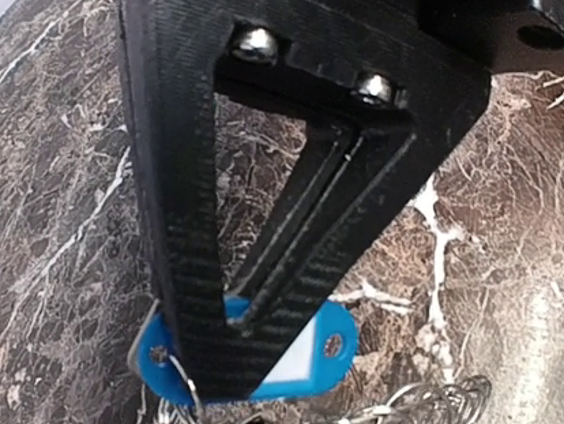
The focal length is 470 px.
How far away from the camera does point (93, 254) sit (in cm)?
29.9

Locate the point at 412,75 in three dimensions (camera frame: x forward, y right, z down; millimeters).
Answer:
(73, 22, -22)

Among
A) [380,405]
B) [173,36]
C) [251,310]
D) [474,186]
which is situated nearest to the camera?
[173,36]

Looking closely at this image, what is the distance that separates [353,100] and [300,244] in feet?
0.092

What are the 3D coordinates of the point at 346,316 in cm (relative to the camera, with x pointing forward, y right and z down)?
(10.1, 1.4, 2.3)

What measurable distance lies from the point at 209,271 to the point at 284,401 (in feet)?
0.581

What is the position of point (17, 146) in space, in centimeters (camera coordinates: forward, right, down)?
(37.9, -24.1, -6.3)

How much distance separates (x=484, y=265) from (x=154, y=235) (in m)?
0.223

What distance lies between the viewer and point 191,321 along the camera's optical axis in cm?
7.7

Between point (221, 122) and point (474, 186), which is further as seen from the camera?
point (221, 122)

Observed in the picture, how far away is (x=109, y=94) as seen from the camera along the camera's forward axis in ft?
1.270

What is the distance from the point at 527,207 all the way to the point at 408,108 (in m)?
0.228

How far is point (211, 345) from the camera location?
0.080 meters

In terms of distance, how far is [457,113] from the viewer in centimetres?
7.9

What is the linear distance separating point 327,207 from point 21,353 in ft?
0.897

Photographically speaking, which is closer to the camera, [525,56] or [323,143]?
[525,56]

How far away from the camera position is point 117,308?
27.4 centimetres

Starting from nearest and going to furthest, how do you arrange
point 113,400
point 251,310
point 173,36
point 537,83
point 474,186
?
1. point 173,36
2. point 251,310
3. point 113,400
4. point 474,186
5. point 537,83

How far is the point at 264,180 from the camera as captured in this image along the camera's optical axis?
0.305 m

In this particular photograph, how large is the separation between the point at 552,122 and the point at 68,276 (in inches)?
13.94

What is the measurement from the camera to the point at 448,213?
0.270m

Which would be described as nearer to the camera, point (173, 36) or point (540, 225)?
point (173, 36)

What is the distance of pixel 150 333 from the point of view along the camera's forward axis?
0.083m
